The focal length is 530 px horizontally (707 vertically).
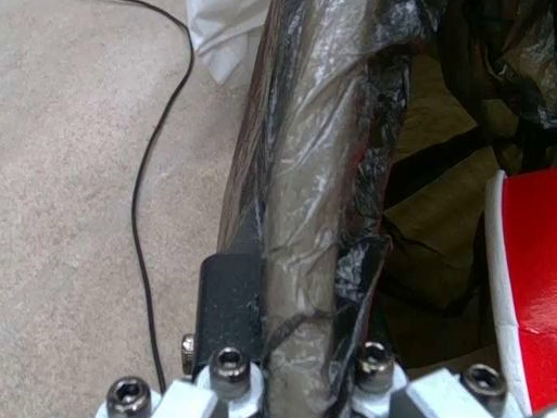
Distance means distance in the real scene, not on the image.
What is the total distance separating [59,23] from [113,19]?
12.8 cm

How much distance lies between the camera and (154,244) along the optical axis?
2.070 feet

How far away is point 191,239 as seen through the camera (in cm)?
63.1

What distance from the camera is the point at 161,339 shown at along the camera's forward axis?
54.5 centimetres

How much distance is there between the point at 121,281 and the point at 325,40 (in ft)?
1.700

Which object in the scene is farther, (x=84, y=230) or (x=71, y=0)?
(x=71, y=0)

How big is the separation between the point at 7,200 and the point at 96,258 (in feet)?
0.652

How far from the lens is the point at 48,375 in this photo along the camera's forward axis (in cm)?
53.1

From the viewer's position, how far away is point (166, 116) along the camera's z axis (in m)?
0.798

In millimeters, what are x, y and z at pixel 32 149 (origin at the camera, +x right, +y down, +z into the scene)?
(-386, -70, 796)

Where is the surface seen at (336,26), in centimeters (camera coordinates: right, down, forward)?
(1.4, -3.4, 13.2)

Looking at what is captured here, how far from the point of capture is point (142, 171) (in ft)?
2.372

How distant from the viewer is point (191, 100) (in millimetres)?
819

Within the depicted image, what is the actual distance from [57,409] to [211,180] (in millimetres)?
286

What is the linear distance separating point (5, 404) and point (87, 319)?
103 millimetres

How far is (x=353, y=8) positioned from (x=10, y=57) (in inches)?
41.67

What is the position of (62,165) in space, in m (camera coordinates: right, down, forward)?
(-0.321, -0.049, 0.760)

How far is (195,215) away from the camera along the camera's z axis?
2.148 feet

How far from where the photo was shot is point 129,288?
593mm
